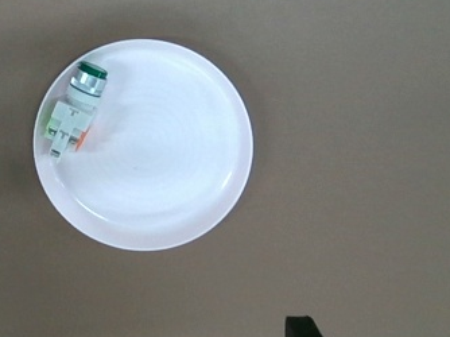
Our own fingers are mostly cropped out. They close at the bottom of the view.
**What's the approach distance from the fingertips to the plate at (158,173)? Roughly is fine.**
about 30 cm

